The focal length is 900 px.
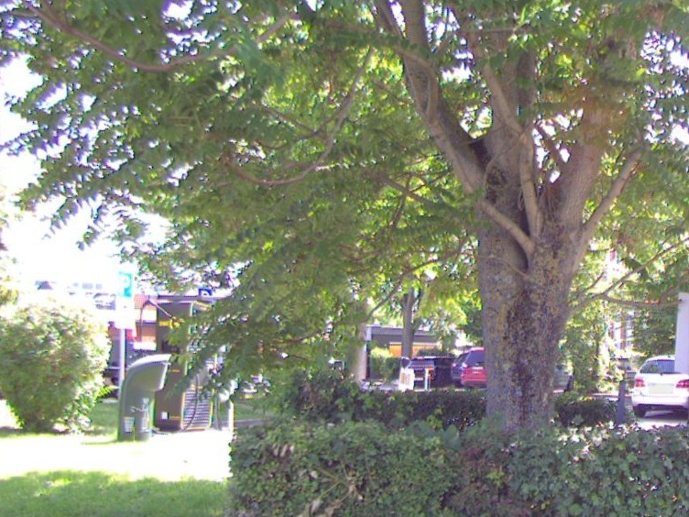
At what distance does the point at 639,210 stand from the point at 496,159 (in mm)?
2581

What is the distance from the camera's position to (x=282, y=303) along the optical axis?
28.0 ft

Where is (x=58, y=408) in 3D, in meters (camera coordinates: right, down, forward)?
(-4.43, 2.30, 14.96)

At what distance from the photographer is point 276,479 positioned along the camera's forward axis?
3.81 m

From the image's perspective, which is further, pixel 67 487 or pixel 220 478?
pixel 67 487

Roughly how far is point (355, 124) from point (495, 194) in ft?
4.62

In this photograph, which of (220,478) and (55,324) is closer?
(220,478)

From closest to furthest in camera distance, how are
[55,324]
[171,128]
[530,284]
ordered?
[171,128] < [530,284] < [55,324]

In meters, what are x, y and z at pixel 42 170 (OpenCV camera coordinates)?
(-2.51, -0.69, 8.32)

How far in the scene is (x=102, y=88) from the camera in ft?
15.5

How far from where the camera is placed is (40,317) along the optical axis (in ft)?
48.6

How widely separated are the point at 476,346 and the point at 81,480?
4.59 m

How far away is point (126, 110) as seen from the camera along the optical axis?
14.6 feet

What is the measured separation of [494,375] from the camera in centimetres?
640

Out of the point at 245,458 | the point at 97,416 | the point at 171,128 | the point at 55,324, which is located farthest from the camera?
the point at 97,416

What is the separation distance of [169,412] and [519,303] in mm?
11178

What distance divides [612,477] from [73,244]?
6.22m

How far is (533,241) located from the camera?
250 inches

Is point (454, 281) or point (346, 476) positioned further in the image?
point (454, 281)

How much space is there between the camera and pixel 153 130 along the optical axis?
14.3 ft

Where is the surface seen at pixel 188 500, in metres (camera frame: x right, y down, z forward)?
(-1.30, 1.97, 7.74)

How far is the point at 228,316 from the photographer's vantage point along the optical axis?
28.1ft

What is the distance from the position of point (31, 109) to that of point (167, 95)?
4062 mm
